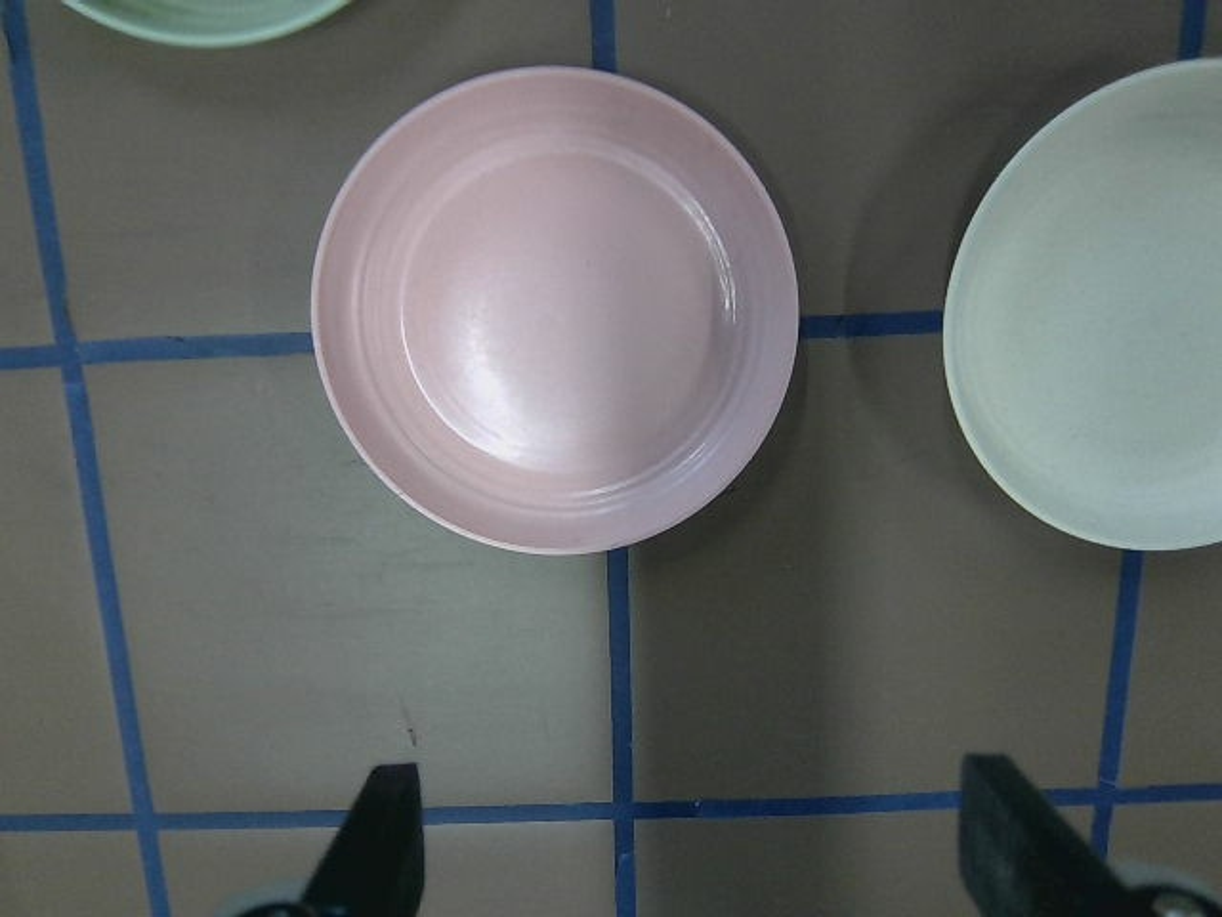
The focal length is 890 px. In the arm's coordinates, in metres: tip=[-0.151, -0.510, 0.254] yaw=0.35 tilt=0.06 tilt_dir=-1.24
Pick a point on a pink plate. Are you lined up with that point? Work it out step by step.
Pink plate: pixel (554, 304)
Spot straight below the gripper: (648, 498)
Error right in the image ~ -0.040 m
Error up in the image ~ 0.086 m
Image right, in the arm's axes = (cos(yaw), sin(yaw)) = (cos(0.35), sin(0.35)) = (0.939, 0.343)
Image up, in the arm's axes = (-sin(yaw), cos(yaw)) = (-0.343, 0.939)
Move = error right * image right + error up * image up = -0.040 * (0.939, 0.343) + 0.086 * (-0.343, 0.939) = (-0.067, 0.067) m
Goal = tip + move = (-0.151, -0.510) + (-0.067, 0.067) = (-0.218, -0.443) m
Distance to move = sqrt((-0.067)**2 + 0.067**2) = 0.095 m
Lined up (within 0.02 m)? 0.095 >= 0.02, so no
